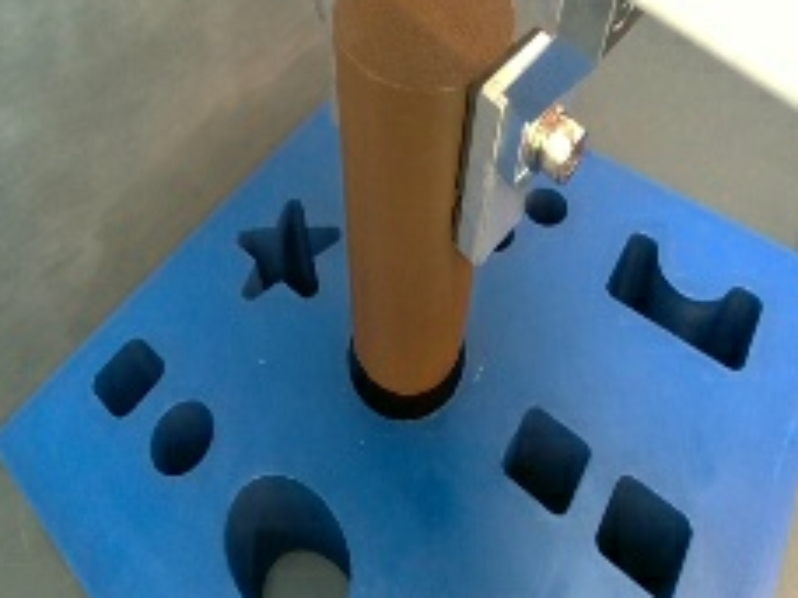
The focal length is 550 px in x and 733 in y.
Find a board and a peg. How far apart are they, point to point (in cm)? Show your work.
Board: at (771, 435), depth ≈ 17.8 cm
Peg: at (421, 173), depth ≈ 12.5 cm
Gap across the image ≈ 13.2 cm
Depth gap = 17.8 - 12.5 = 5.3 cm
Distance = sqrt(gap across the image^2 + depth gap^2) = sqrt(13.2^2 + 5.3^2) = 14.2 cm
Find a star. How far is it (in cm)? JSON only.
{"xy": [285, 250], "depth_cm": 25.4}
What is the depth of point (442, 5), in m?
0.124
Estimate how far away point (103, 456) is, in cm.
19.1
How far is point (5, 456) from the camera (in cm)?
19.4
